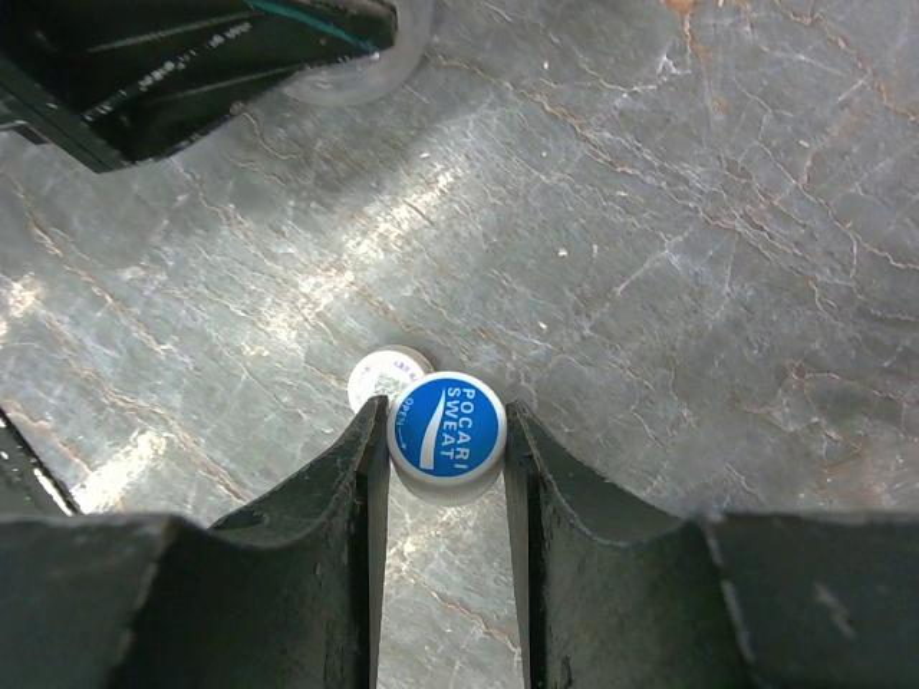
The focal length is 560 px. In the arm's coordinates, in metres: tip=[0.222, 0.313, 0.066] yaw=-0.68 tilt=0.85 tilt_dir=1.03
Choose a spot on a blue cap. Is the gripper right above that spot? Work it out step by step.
Blue cap: at (445, 425)
Spot straight below the gripper: (449, 412)
Error right in the image ≈ 0.002 m
Error up in the image ≈ -0.001 m
Image right, in the arm's axes = (cos(yaw), sin(yaw)) = (cos(-0.68), sin(-0.68)) = (0.778, -0.629)
Image up, in the arm's axes = (-sin(yaw), cos(yaw)) = (0.629, 0.778)
Move = error right × image right + error up × image up = 0.002 × (0.778, -0.629) + (-0.001) × (0.629, 0.778) = (0.001, -0.002) m
Target = tip + move = (0.222, 0.313) + (0.001, -0.002) = (0.223, 0.311) m
Length of the move = √(0.001² + (-0.002)²) = 0.002 m
Lined up (within 0.02 m)? 0.002 < 0.02, so yes
